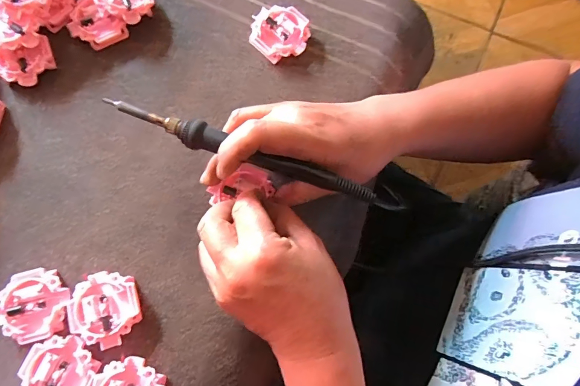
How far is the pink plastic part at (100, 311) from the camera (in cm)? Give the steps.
Endpoints: (102, 271), (102, 351)
True size ≈ 6.2 cm
Size in pixels = 351 - 271 = 80 px
Focal length ≈ 360 px
Depth = focal length · true size / size in pixels = 360 · 6.2 / 80 = 27.9 cm
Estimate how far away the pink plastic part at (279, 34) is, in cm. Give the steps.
Endpoints: (249, 35), (310, 35)
True size ≈ 5.8 cm
Size in pixels = 310 - 249 = 61 px
Depth = focal length · true size / size in pixels = 360 · 5.8 / 61 = 34.2 cm
